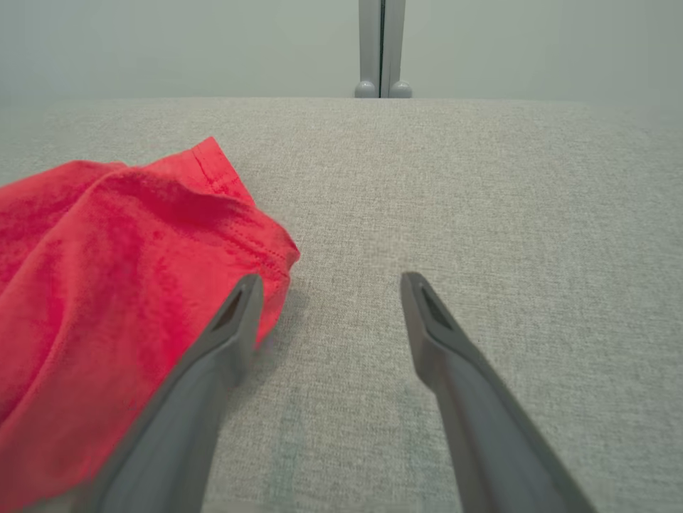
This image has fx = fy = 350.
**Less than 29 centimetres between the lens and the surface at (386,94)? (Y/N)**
N

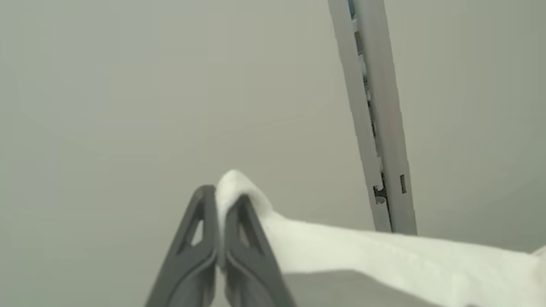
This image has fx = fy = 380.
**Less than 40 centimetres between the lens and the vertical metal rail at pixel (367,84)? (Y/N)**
N

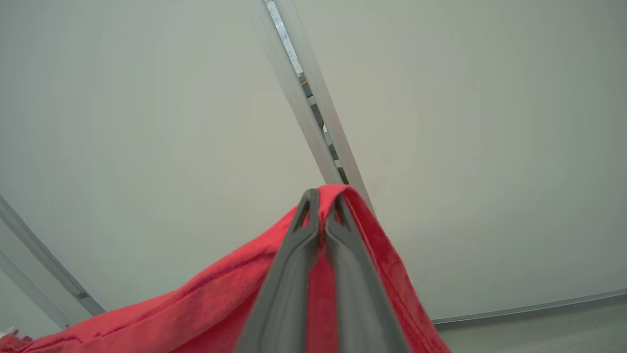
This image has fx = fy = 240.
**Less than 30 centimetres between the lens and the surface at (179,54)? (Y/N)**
N

